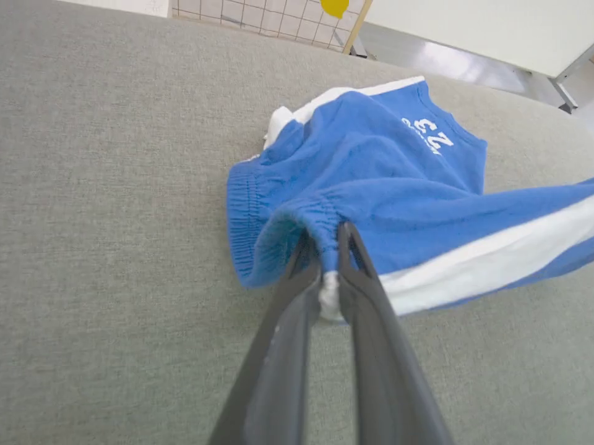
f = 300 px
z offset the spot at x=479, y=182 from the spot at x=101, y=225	10.3 cm
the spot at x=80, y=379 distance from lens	15.5 cm
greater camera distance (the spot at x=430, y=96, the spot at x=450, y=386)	the spot at x=430, y=96
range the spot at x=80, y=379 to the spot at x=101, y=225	8.2 cm
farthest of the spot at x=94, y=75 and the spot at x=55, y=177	the spot at x=94, y=75
